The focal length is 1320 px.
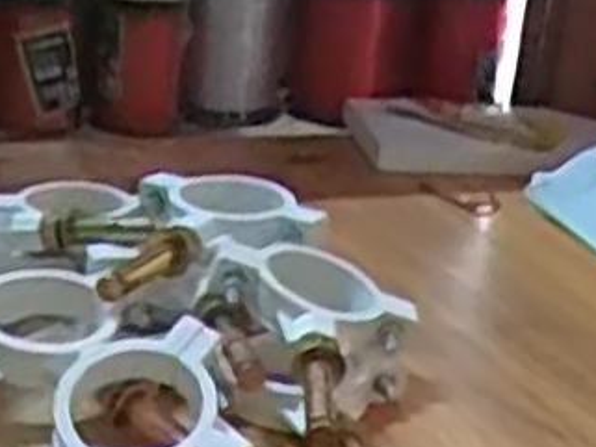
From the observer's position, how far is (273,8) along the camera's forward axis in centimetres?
91.4

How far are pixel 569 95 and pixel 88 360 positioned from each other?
611mm

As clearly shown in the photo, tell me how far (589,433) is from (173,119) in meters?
0.460

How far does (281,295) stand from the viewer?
1.810 feet

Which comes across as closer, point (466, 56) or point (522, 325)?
point (522, 325)

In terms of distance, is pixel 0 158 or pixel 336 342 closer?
pixel 336 342

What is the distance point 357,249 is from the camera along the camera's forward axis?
0.729 metres

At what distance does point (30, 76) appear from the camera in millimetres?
807

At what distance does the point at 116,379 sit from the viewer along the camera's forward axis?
49.6 cm

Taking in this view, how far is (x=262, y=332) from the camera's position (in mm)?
555

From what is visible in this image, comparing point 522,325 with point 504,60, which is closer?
point 522,325

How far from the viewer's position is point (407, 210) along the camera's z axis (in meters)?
0.803

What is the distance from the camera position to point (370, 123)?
86.7 cm

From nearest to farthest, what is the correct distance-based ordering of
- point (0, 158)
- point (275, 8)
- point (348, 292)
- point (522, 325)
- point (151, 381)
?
point (151, 381), point (348, 292), point (522, 325), point (0, 158), point (275, 8)

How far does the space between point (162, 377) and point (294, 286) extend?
0.082m

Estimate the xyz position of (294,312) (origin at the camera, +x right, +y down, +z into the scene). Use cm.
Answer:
(-0.1, 3.7, 54.6)

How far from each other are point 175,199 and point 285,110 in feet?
1.194

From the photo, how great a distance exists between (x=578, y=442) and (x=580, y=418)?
0.087 feet

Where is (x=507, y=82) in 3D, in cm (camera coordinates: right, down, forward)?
(16.1, -10.8, 100.3)

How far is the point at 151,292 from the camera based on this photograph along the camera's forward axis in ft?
1.814

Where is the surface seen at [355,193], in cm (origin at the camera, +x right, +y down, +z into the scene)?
(3.5, -1.8, 80.0)

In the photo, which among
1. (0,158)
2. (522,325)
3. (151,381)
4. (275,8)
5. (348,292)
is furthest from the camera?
(275,8)

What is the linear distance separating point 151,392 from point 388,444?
3.86 inches
